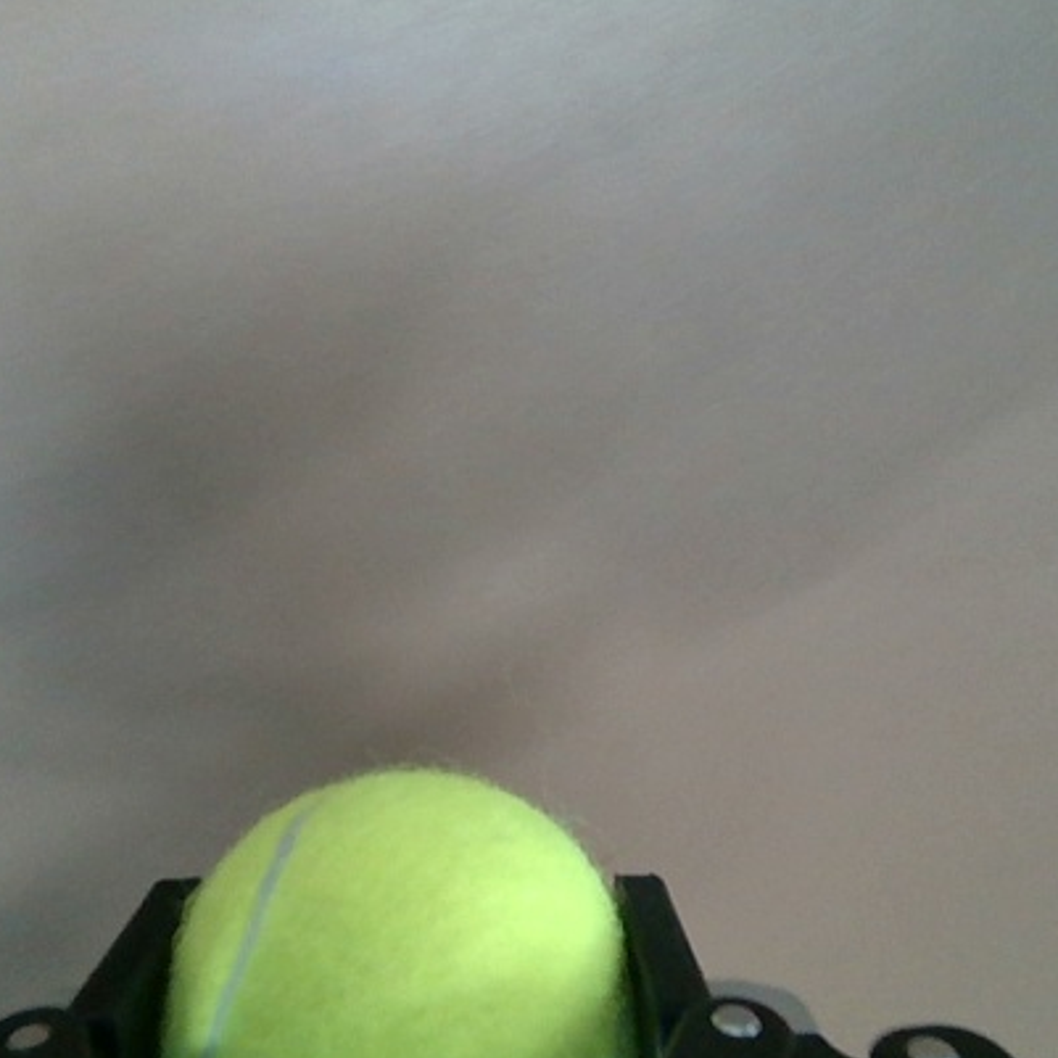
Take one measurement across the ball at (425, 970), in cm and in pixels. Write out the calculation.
Actual size ≈ 5.8 cm
Edges: (170, 970), (623, 970)
Size in the image = 623 − 170 = 453 px
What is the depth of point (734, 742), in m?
0.268
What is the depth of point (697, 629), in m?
0.253
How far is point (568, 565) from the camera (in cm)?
24.3
